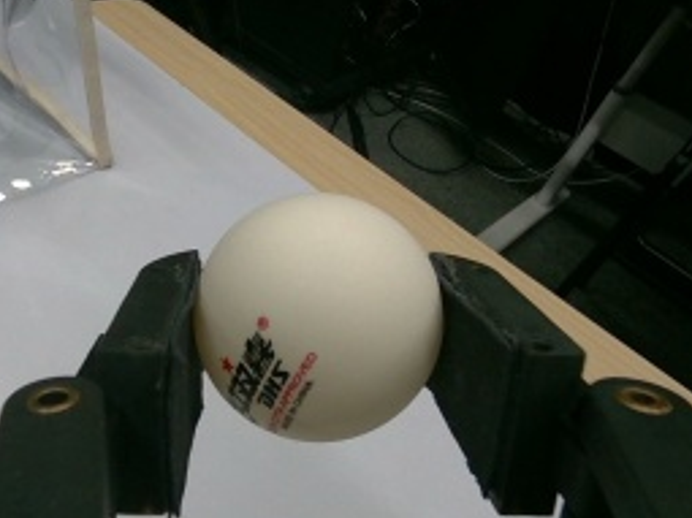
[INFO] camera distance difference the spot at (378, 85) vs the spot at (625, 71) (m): 0.33
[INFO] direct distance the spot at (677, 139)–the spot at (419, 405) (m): 1.33
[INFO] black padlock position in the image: not in the image
